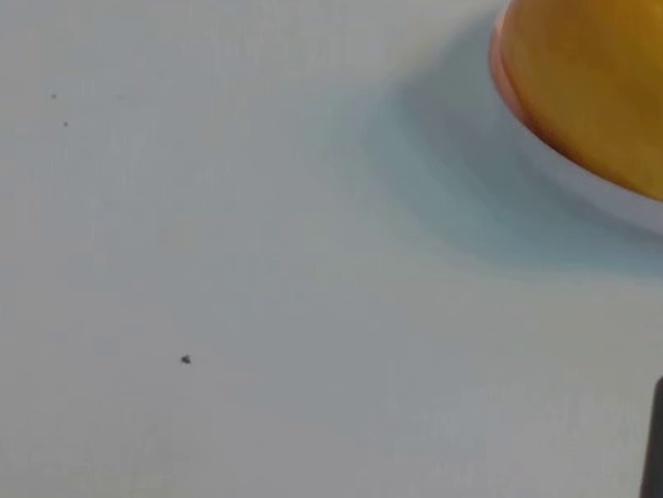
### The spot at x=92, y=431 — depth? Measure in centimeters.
Estimated at 27.2 cm.

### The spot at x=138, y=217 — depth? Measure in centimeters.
Estimated at 33.5 cm.

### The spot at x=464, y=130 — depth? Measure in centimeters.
Estimated at 35.6 cm.

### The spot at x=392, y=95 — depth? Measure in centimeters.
Estimated at 37.5 cm.

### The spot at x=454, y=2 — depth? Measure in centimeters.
Estimated at 42.1 cm.

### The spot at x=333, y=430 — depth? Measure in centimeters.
Estimated at 26.5 cm.

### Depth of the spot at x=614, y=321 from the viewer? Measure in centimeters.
It's about 28.4 cm away.

